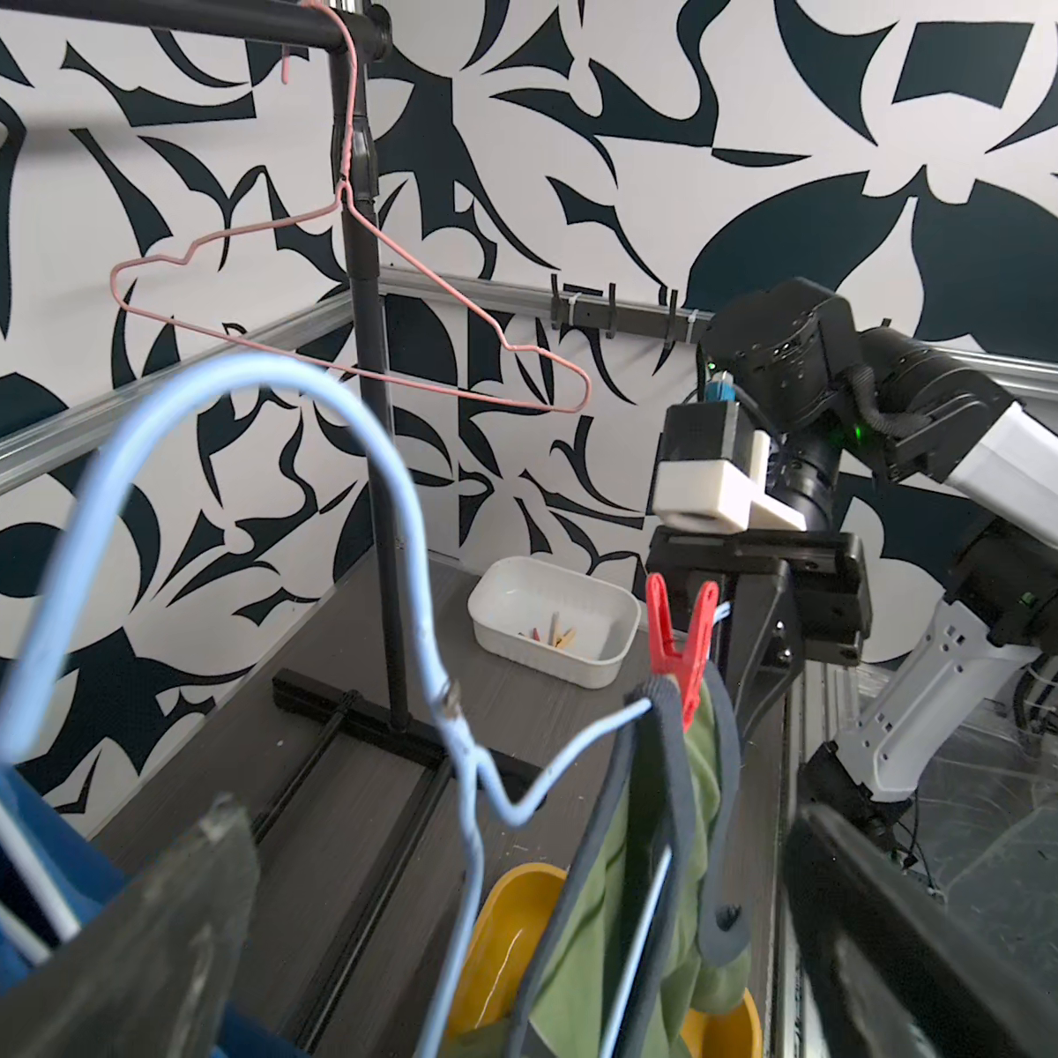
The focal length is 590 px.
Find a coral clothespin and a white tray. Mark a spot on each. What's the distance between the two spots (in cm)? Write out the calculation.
Coral clothespin: at (670, 663), depth ≈ 23.0 cm
White tray: at (523, 589), depth ≈ 97.6 cm
Offset in the image plane ≈ 7.6 cm
Depth offset = 97.6 − 23.0 = 74.6 cm
Straight-line distance = √(offset in the image plane² + depth offset²) = √(7.6² + 74.6²) = 75.0 cm
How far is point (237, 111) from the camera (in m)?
0.639
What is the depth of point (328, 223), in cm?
80.9
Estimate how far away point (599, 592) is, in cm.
93.7
